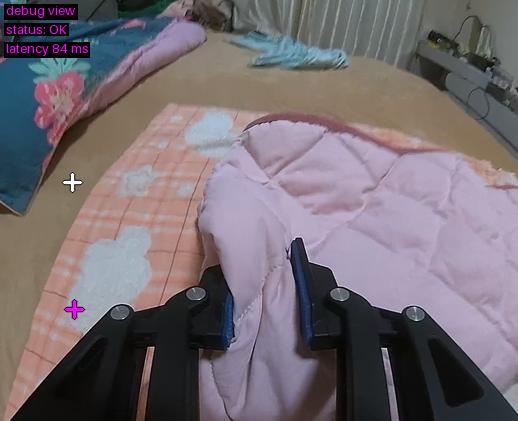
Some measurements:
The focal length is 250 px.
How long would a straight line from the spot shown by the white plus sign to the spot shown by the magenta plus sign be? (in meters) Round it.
roughly 0.21 metres
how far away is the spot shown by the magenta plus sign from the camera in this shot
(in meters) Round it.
Somewhere near 0.19 metres.
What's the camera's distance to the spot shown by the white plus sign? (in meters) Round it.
Maybe 0.30 metres.
